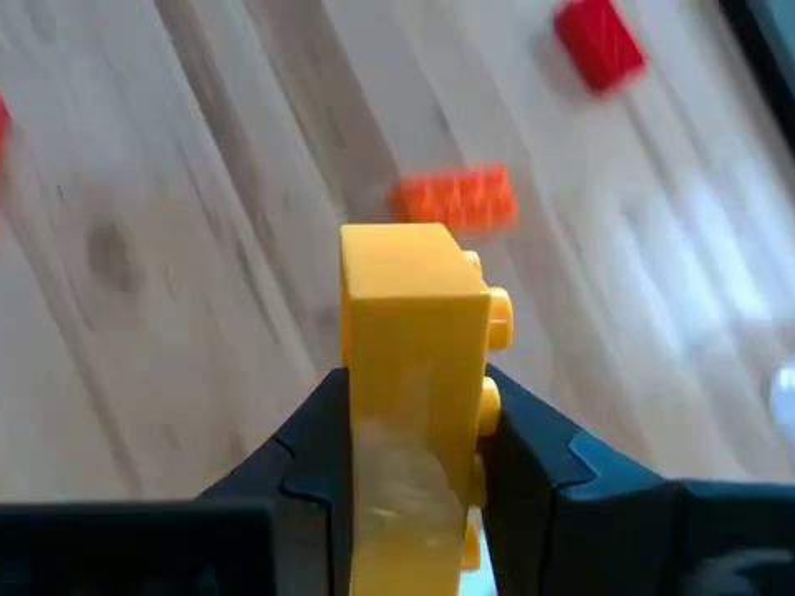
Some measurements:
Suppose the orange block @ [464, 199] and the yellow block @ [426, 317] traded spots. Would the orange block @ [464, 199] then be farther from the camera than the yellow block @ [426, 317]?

no

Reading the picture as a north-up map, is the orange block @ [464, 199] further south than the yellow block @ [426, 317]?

no

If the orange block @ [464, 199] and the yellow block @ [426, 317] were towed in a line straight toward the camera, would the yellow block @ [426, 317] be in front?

yes

